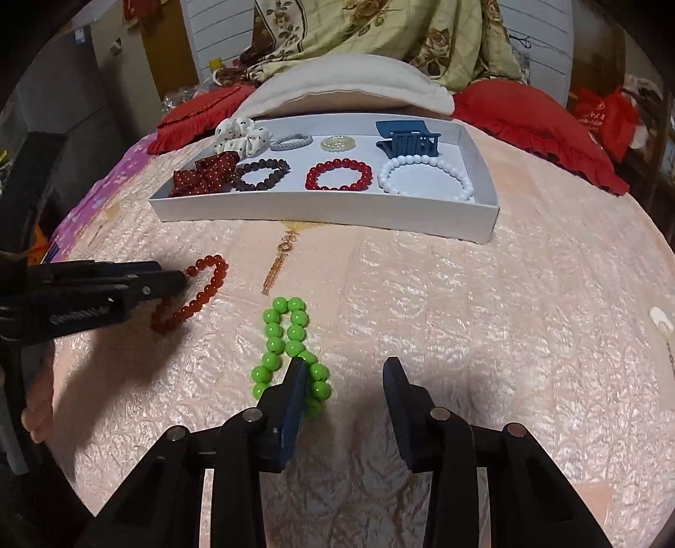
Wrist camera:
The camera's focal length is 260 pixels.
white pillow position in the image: (346, 84)
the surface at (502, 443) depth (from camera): 6.1 cm.
